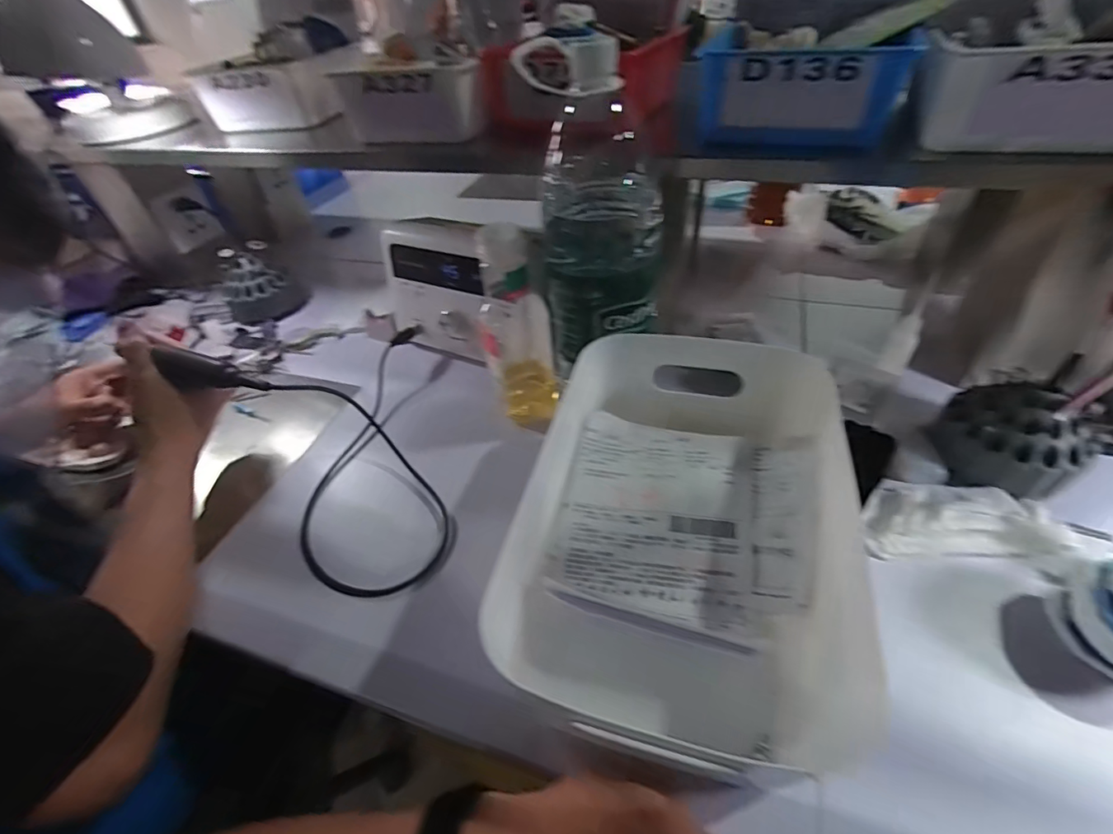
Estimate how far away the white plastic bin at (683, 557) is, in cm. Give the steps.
Edges: (680, 337), (683, 772)
Physical size ≈ 32.8 cm
Apparent size = √((683 − 680)² + (772 − 337)²) = 435 px
Focal length ≈ 480 px
Distance = focal length × physical size / apparent size = 480 × 32.8 / 435 = 36.2 cm
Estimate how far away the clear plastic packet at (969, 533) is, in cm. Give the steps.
Edges: (863, 516), (1070, 536)
Physical size ≈ 16.8 cm
Apparent size = √((1070 − 863)² + (536 − 516)²) = 208 px
Distance = focal length × physical size / apparent size = 480 × 16.8 / 208 = 38.8 cm
